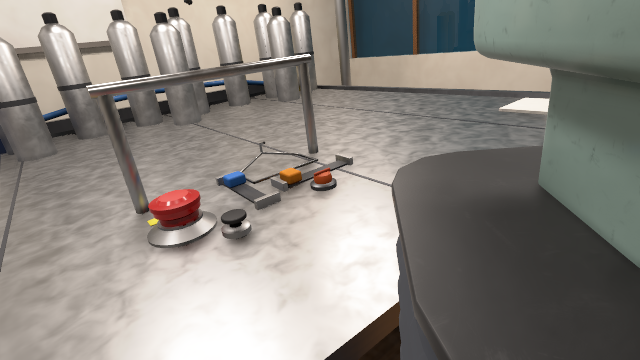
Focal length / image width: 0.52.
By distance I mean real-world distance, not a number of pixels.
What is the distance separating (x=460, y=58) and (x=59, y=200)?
3.463m

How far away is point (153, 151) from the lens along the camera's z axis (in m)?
1.667

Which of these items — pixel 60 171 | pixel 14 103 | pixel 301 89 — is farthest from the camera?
pixel 14 103

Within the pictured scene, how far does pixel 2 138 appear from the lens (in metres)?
1.944

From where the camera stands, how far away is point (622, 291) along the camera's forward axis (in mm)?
170

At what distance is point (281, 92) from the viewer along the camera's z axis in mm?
2671

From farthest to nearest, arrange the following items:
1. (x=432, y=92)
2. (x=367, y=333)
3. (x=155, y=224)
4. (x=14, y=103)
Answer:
(x=432, y=92)
(x=14, y=103)
(x=155, y=224)
(x=367, y=333)

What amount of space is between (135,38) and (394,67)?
9.304 feet

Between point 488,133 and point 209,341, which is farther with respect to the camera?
point 488,133

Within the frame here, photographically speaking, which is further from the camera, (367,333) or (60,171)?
(60,171)

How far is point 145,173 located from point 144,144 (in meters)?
0.574

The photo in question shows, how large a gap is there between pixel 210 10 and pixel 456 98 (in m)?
2.644

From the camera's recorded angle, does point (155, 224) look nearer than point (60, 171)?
Yes

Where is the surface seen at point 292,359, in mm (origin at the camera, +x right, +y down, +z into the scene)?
(-38, 250, 472)

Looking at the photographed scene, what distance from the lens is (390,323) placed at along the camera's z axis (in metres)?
0.551

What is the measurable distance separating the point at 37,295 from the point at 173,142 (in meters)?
1.220

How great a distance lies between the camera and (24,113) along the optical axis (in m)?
1.726

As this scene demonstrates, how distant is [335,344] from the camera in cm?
48.7

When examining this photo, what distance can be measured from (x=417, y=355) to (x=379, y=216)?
590mm

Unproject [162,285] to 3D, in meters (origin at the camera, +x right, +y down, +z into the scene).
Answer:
(-0.307, 0.206, 0.661)

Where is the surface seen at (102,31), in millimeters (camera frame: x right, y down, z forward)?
(-1839, -1255, 2866)

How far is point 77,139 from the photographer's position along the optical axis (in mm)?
2194

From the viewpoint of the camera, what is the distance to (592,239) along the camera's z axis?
212mm
